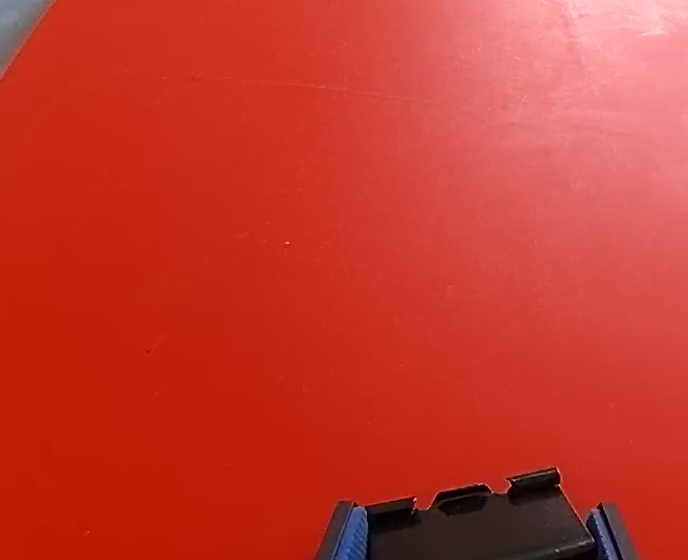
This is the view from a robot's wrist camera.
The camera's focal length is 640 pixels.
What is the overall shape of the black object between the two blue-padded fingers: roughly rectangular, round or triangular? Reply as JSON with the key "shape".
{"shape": "rectangular"}
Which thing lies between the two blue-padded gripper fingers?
A black object with a notched edge
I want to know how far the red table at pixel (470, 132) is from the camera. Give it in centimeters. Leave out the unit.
18.5
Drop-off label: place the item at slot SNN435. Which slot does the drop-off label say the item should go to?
The label says the item should go to slot SNN435.
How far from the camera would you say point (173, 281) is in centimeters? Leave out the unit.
16.3
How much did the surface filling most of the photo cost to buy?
The photo can't tell us what the surface cost.
